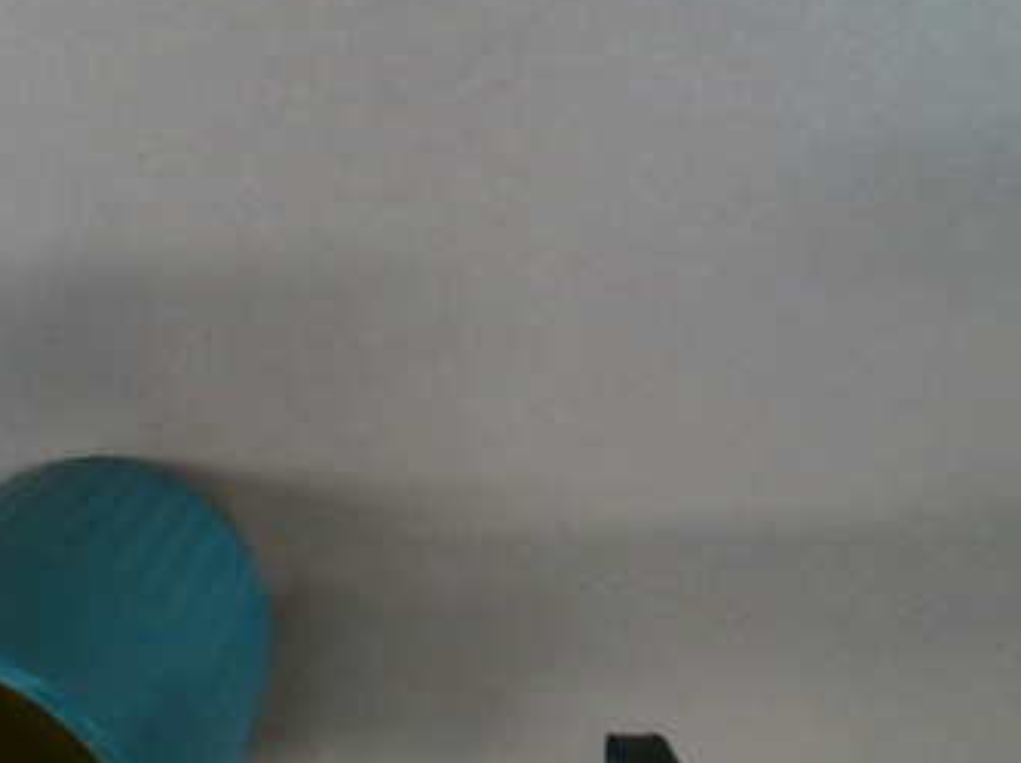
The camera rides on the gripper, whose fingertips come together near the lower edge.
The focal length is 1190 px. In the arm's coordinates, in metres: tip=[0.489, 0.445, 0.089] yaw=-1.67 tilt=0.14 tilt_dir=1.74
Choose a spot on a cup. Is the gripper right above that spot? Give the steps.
Cup: pixel (78, 586)
Going straight down, the gripper lands at: (344, 551)
Error right in the picture ~ -0.035 m
Error up in the picture ~ 0.016 m (measured in the arm's xy plane; from this camera angle, the point appears below the landing spot)
Picture right, in the arm's axes = (cos(yaw), sin(yaw)) = (cos(-1.67), sin(-1.67)) = (-0.099, -0.995)
Picture up, in the arm's axes = (-sin(yaw), cos(yaw)) = (0.995, -0.099)
Move = error right * picture right + error up * picture up = -0.035 * (-0.099, -0.995) + 0.016 * (0.995, -0.099) = (0.019, 0.033) m
Target = tip + move = (0.489, 0.445) + (0.019, 0.033) = (0.508, 0.478) m
Length of the move = sqrt(0.019**2 + 0.033**2) = 0.038 m
Lined up (within 0.02 m)? 0.038 >= 0.02, so no
